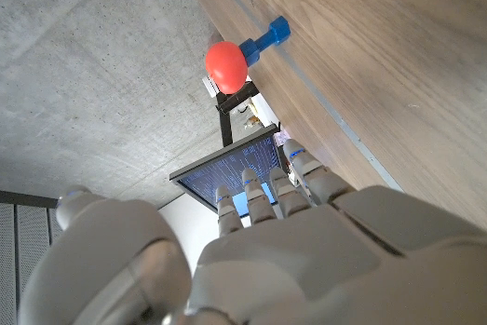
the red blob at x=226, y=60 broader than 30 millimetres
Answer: yep
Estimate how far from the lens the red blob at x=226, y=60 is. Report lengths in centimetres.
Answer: About 27.0 centimetres.
